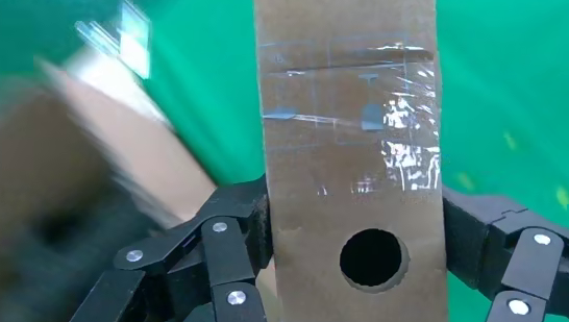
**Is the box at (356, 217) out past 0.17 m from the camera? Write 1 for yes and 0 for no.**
0

